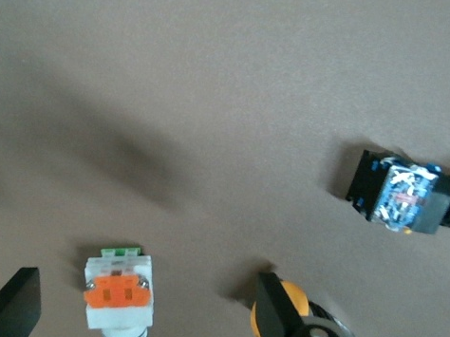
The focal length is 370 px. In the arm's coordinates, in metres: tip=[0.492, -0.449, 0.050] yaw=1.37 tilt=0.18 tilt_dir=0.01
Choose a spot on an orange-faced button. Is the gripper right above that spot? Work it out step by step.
Orange-faced button: at (118, 294)
Spot straight below the gripper: (150, 233)
Gap right in the picture ≈ -0.017 m
Gap up in the picture ≈ -0.021 m
Picture right, in the arm's axes = (cos(yaw), sin(yaw)) = (cos(1.37), sin(1.37)) = (0.199, 0.980)
Picture up, in the arm's axes = (-sin(yaw), cos(yaw)) = (-0.980, 0.199)
Move = gap right · picture right + gap up · picture up = -0.017 · (0.199, 0.980) + (-0.021) · (-0.980, 0.199) = (0.017, -0.021) m
Target = tip + move = (0.492, -0.449) + (0.017, -0.021) = (0.509, -0.470) m
Length of the move = √(0.017² + (-0.021)²) = 0.027 m
Lined up (within 0.02 m)? 0.027 ≥ 0.02, so no
